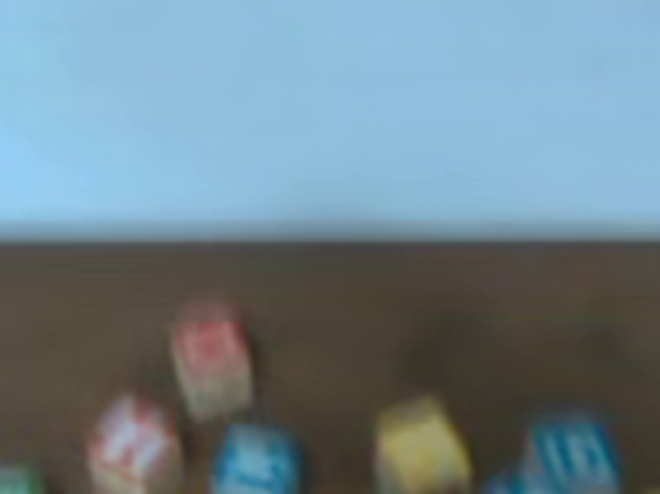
**How far from the camera would you say the point at x=90, y=138 is? (in m) Roughly is fine. Leave out the unit.**
0.55

**How far is the point at x=97, y=33 from where the picture was taken? (in m) Roughly is fine. Leave out the unit.**
0.50

**More than 1 meter between the camera and the point at x=438, y=297?**
no

**Measure the straight-line distance from the point at x=438, y=297 to the point at x=97, y=33. (in m) Roughly is fine. Leave out the unit.**
0.23

**what is distance of the point at x=441, y=358 to the camera
(in m) Roughly is fine. Leave out the unit.**
0.54

